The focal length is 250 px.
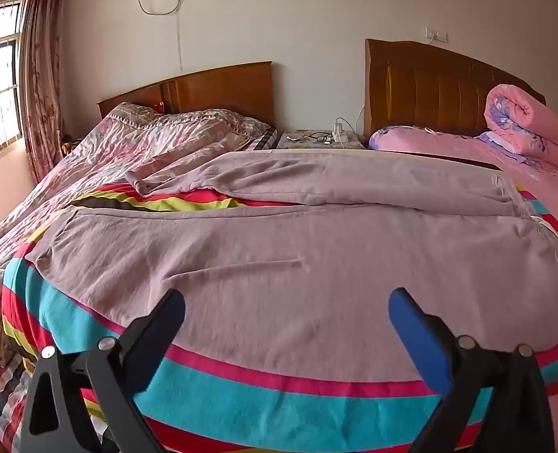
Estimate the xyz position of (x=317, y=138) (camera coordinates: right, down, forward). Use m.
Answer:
(0.225, -0.526, 1.401)

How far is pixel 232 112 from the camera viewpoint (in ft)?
4.789

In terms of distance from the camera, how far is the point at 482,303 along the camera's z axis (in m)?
0.190

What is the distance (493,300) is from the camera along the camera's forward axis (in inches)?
7.41

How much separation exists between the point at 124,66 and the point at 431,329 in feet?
7.340

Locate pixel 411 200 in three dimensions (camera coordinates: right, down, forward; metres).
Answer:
(0.206, -0.041, 0.343)

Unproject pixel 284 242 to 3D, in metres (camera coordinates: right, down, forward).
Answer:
(0.006, 0.020, 0.311)

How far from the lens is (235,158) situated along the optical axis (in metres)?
0.549

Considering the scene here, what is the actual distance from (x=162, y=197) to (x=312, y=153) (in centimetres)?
33.2

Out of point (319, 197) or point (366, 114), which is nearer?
point (319, 197)

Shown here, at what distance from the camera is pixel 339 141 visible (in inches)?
51.63

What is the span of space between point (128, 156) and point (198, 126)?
46.7cm

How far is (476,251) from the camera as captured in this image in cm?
25.2

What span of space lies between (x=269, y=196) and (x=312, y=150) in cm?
22.8

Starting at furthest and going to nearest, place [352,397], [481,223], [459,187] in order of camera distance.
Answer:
[459,187] → [481,223] → [352,397]

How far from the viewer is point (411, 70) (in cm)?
113.6

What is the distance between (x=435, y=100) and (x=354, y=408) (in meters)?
1.673

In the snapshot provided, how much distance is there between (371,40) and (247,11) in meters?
0.815

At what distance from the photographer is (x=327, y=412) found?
0.466ft

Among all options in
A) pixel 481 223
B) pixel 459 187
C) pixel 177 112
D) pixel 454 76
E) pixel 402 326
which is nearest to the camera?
pixel 402 326

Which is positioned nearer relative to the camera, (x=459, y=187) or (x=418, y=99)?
(x=459, y=187)

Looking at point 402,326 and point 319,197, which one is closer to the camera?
point 402,326

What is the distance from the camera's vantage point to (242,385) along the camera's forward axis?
0.167 m
